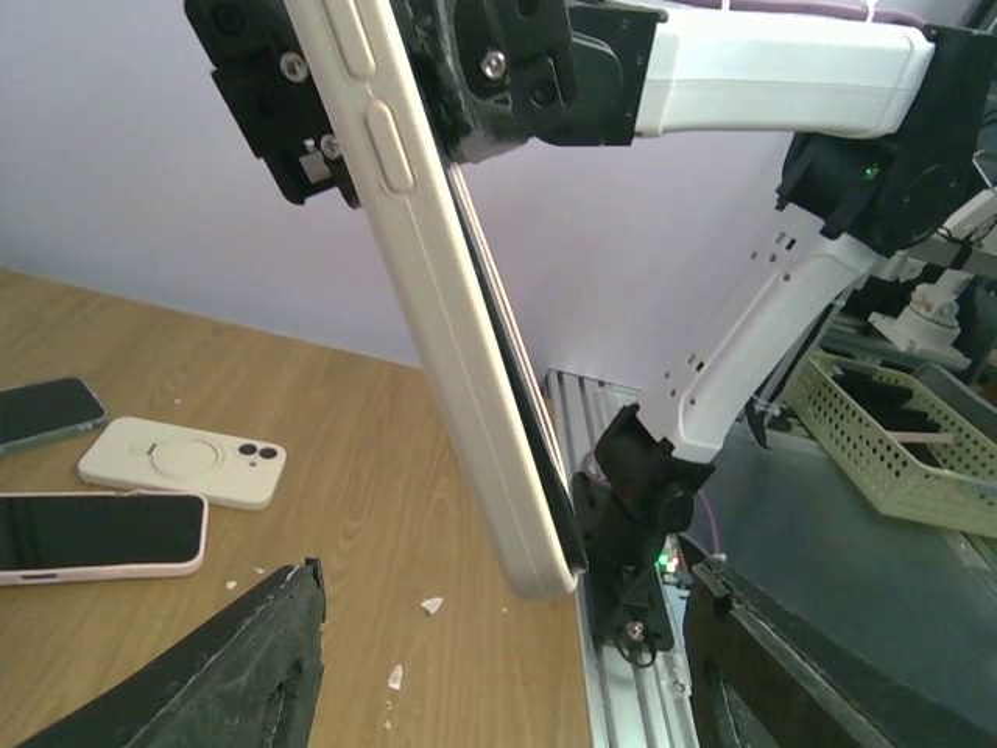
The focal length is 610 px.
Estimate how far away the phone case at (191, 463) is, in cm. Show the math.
Actual span ≈ 15.1 cm
Edge pixels: (92, 446), (278, 479)
Span in pixels = √((278 − 92)² + (479 − 446)²) = 189 px
Depth = focal length × actual span ÷ span in pixels = 610 × 15.1 ÷ 189 = 48.7 cm
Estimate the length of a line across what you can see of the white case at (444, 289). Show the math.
Actual span ≈ 1.1 cm
Edge pixels: (402, 305), (475, 279)
Span in pixels = √((475 − 402)² + (305 − 279)²) = 77 px
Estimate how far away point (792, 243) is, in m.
0.411
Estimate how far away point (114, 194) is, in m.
0.701
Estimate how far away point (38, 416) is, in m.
0.509
